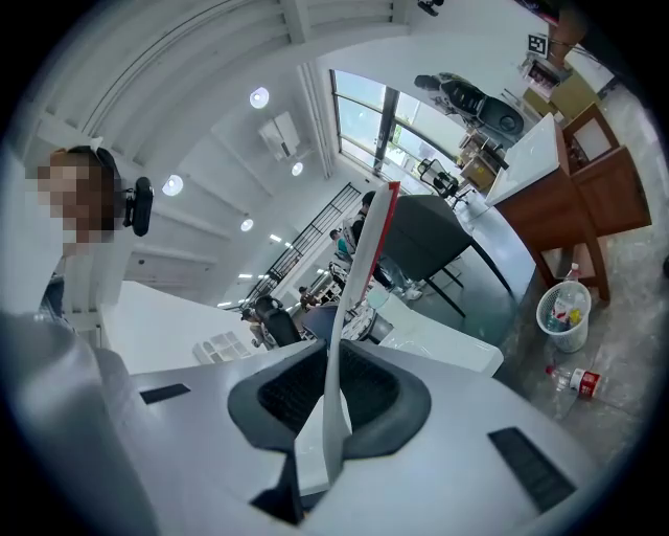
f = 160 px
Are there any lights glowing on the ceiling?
Yes, several round ceiling lights are glowing.
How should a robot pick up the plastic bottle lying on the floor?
Grip it gently around the middle
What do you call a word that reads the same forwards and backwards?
A palindrome
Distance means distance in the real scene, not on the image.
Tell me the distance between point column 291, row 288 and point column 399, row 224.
568.3 centimetres
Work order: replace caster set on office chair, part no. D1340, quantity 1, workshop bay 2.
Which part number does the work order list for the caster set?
The work order lists part number D1340.
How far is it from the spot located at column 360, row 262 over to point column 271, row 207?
647.6 centimetres
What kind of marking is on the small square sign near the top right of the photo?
It has a black-and-white pattern of blocks, like a printed square code.
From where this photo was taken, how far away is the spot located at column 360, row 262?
11.8 centimetres
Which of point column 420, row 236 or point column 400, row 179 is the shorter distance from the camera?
point column 420, row 236
